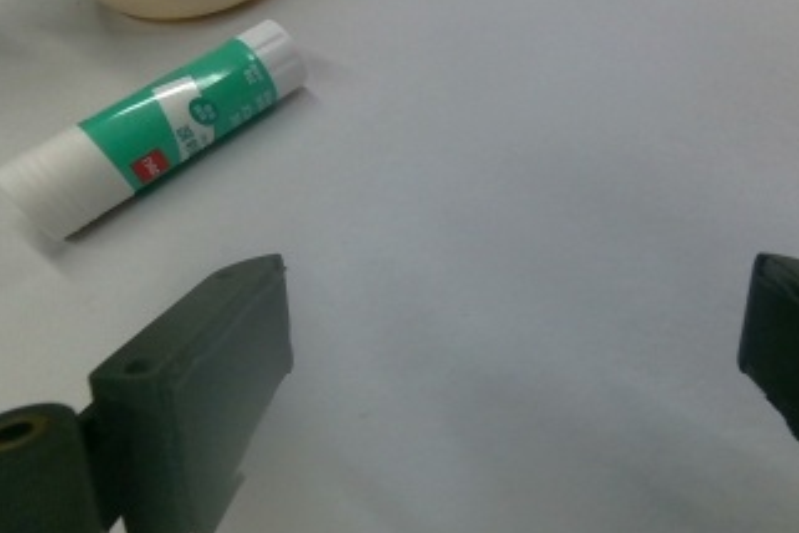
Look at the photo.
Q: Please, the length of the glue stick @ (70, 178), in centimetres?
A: 9.3
